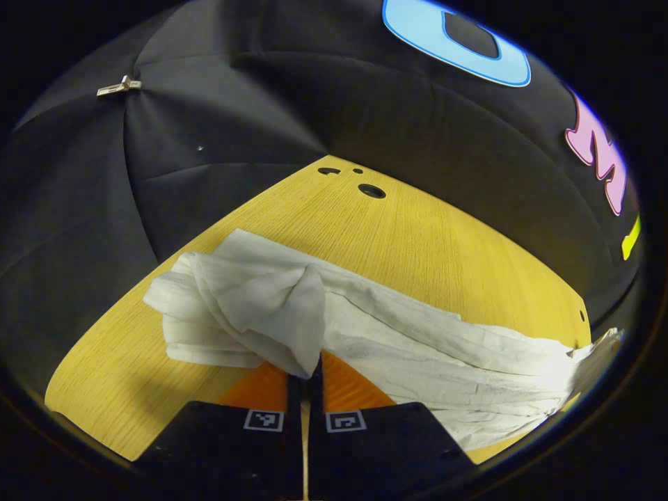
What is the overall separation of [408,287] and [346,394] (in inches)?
6.60

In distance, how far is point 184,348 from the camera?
0.361 ft

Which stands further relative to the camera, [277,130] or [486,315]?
[277,130]

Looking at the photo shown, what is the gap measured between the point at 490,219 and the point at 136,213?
2.745 feet

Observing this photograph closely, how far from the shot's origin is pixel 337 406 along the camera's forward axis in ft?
0.243

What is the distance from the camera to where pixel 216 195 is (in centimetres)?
45.4

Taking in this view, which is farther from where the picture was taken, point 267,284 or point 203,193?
point 203,193

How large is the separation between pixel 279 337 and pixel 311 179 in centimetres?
32.6

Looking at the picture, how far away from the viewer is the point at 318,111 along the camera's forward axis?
40.0cm

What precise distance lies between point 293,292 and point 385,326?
81 mm

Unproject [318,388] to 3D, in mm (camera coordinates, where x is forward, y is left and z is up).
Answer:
(88, 5, -75)

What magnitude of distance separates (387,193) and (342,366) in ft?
1.263

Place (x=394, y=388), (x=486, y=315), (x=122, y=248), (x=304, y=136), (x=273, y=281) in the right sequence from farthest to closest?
(x=304, y=136), (x=122, y=248), (x=486, y=315), (x=273, y=281), (x=394, y=388)

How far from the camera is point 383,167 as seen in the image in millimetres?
485

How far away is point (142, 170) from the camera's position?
0.302m

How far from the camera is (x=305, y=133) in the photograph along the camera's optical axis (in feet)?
1.497

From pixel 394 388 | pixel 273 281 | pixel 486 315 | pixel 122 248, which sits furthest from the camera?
pixel 122 248

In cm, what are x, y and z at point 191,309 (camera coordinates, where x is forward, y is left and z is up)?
(12.5, 9.7, -4.7)

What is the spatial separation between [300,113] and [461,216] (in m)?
0.457

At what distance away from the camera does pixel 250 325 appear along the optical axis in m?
0.125

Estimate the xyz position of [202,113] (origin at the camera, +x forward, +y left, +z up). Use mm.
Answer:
(324, 264, 337)

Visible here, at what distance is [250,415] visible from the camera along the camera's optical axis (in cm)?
5.6

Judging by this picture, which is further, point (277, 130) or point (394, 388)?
point (277, 130)
